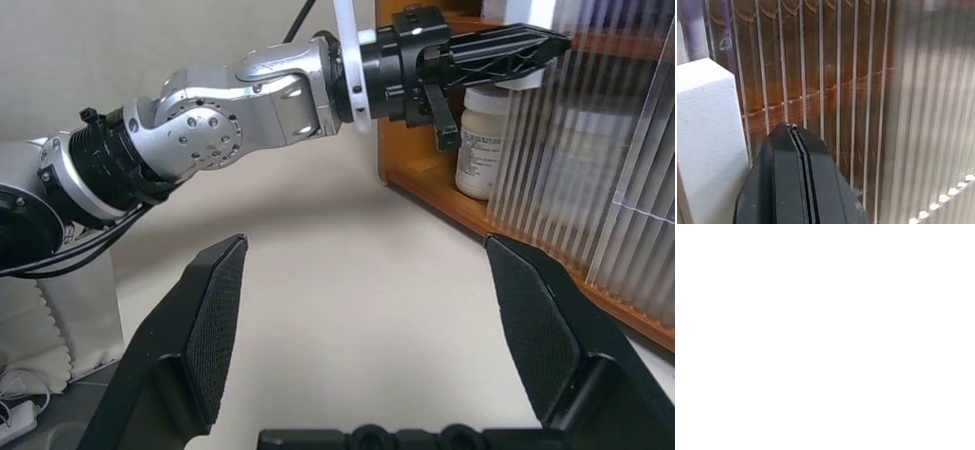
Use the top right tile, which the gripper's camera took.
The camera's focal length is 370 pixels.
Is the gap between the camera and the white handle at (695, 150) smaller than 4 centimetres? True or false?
False.
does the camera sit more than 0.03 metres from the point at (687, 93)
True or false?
True.
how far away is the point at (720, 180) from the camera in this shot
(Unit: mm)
Approximately 86 millimetres.
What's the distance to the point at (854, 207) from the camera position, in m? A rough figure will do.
Maybe 0.08 metres.
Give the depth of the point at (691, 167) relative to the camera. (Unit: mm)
80 millimetres, roughly.
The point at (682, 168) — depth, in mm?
I'd estimate 78 millimetres.
